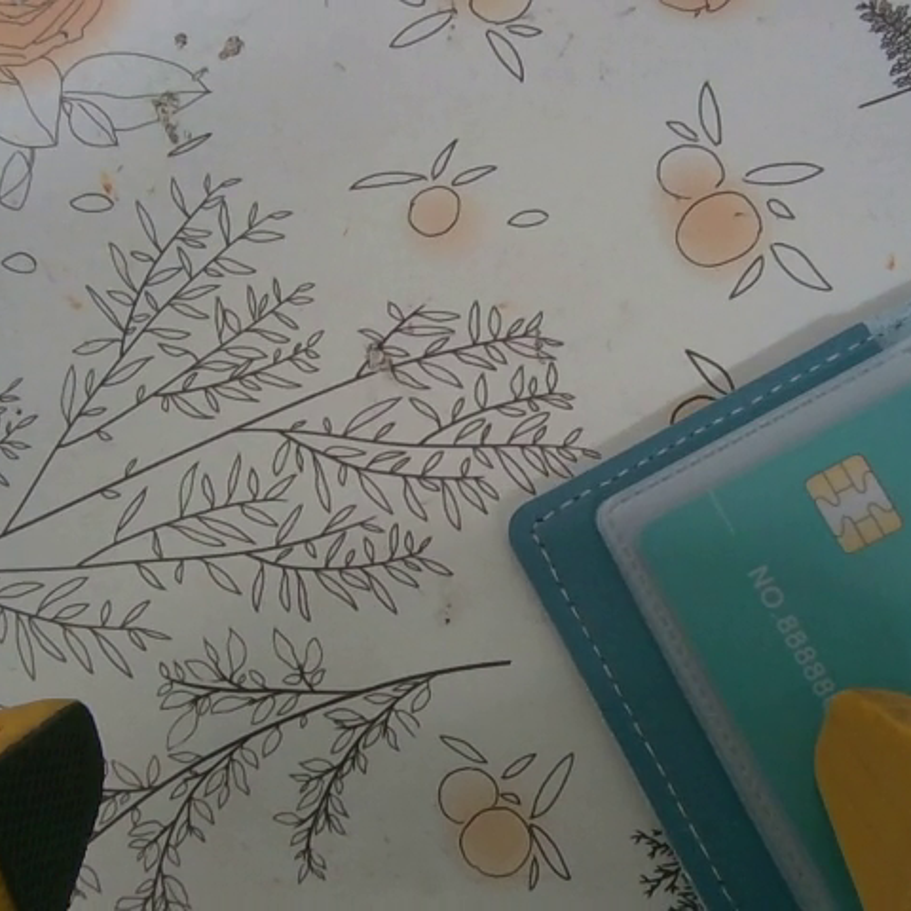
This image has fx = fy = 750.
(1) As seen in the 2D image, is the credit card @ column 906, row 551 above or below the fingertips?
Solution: Above
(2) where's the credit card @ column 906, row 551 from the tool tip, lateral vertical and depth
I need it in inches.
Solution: Right: 2.3 in, then up: 0.7 in, then forward: 0.5 in
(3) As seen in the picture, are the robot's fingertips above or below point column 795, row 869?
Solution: Above
